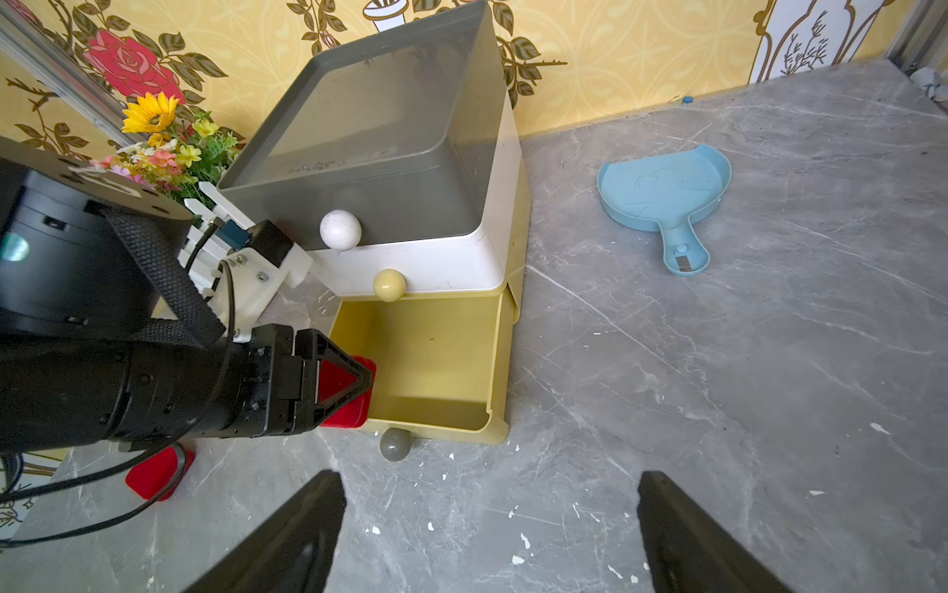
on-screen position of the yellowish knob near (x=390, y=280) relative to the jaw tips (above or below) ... above
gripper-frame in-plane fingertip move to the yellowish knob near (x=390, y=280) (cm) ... left by 9 and down by 3
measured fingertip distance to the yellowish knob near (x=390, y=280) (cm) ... 23
